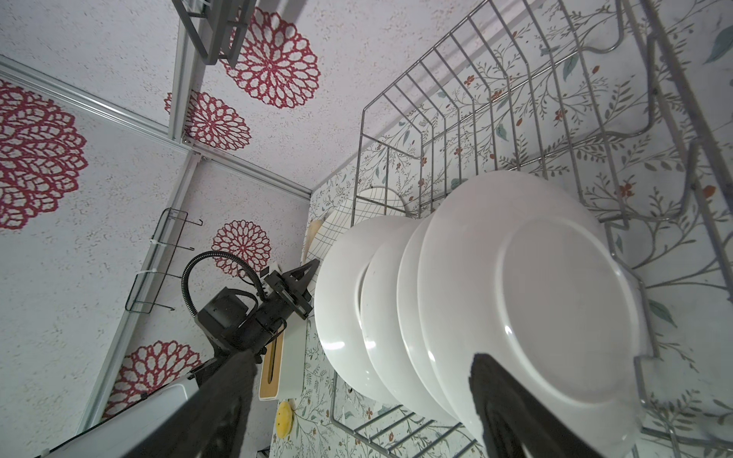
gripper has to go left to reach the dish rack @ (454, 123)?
no

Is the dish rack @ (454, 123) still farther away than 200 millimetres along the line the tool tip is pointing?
yes

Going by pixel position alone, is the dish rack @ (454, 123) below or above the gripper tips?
above

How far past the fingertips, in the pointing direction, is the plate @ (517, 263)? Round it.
0.07 metres

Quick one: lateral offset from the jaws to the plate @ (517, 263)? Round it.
right 0.10 metres

